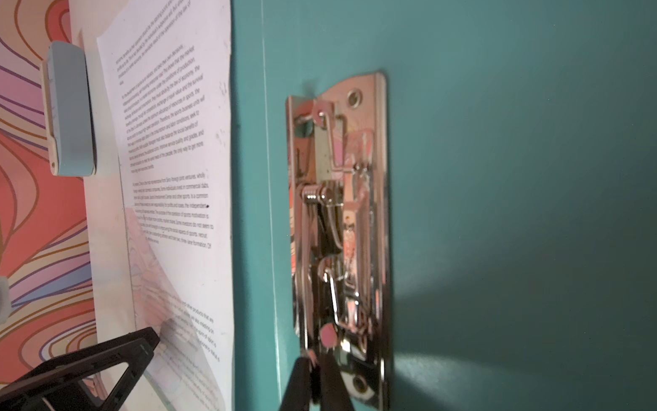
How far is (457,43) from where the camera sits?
0.232 ft

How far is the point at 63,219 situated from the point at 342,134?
57.7 centimetres

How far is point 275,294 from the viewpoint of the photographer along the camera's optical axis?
125 millimetres

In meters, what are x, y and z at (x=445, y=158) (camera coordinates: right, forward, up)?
(0.030, 0.074, 0.011)

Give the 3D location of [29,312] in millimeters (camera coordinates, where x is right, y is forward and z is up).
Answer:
(-487, 427, -163)

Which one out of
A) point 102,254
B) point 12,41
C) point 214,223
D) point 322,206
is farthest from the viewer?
point 12,41

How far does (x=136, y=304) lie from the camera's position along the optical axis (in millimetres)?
269

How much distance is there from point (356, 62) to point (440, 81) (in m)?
0.028

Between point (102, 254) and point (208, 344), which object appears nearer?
point (208, 344)

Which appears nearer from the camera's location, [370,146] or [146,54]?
[370,146]

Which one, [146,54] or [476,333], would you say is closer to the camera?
[476,333]

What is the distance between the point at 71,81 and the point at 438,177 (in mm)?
447

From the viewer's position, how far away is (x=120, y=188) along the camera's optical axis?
277mm

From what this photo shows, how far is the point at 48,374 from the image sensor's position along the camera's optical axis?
0.161m

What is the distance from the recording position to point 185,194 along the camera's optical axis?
0.176 meters

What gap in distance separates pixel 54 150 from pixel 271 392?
15.20 inches

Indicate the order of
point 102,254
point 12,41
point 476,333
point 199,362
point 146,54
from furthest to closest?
1. point 12,41
2. point 102,254
3. point 146,54
4. point 199,362
5. point 476,333

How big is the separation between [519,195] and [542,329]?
28 millimetres

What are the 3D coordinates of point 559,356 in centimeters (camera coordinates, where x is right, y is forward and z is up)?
(4.9, 6.3, -3.0)

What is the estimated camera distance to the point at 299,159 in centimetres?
9.8

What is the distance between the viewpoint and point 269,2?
0.112 m

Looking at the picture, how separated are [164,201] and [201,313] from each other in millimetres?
82

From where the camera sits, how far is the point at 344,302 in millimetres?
94
